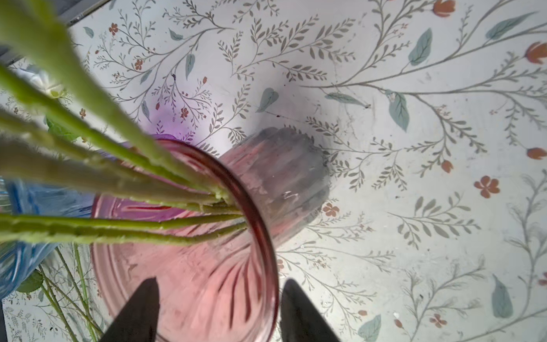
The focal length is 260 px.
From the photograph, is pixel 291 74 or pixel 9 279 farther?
pixel 291 74

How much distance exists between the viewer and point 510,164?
26.4 centimetres

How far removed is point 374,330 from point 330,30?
294 millimetres

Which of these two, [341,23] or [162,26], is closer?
[341,23]

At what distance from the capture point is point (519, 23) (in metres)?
0.247

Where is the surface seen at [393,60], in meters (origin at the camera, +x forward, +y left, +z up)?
(0.271, -0.111, 0.100)

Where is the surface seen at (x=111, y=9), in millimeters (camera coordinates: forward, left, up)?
(348, 250, 234)

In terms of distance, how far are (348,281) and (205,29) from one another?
32.2 centimetres

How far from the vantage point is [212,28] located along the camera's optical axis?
0.312 m

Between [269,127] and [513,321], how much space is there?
261 mm

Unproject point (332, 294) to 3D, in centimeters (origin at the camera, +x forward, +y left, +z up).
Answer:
(32.0, -5.9, -12.4)

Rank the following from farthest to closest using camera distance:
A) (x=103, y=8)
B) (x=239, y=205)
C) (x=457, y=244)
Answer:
(x=103, y=8)
(x=457, y=244)
(x=239, y=205)

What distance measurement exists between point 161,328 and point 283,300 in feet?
0.234

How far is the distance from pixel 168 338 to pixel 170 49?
0.324 metres

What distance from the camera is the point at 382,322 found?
311 millimetres

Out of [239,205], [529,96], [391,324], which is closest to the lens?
[239,205]

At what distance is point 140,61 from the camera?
1.139 ft

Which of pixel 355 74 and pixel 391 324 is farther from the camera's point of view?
pixel 391 324

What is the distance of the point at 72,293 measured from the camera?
1.492ft

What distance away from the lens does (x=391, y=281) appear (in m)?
0.302

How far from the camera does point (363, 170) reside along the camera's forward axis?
0.293 metres

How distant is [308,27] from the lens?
0.935 feet

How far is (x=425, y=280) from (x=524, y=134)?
14.3 centimetres
